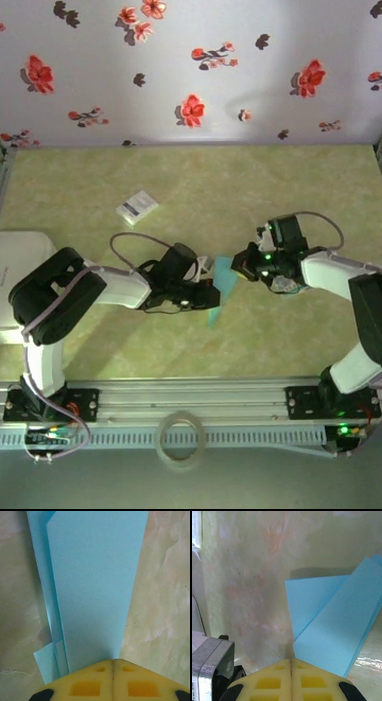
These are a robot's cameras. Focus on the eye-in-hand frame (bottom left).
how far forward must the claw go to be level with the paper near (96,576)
0.007 m.
